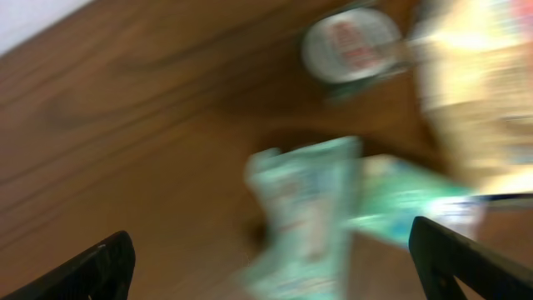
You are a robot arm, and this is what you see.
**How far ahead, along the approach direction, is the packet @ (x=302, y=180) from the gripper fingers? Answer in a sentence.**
Along where the gripper points, the separation between its tips and the packet @ (x=302, y=180) is 8.8 centimetres.

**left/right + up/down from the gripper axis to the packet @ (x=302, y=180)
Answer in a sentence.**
To line the gripper up with the packet @ (x=302, y=180) in its own frame, it should move 2.6 centimetres to the right and 2.5 centimetres down.

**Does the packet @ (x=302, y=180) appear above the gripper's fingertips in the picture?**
Yes.

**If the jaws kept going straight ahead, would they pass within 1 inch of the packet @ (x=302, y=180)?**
No.

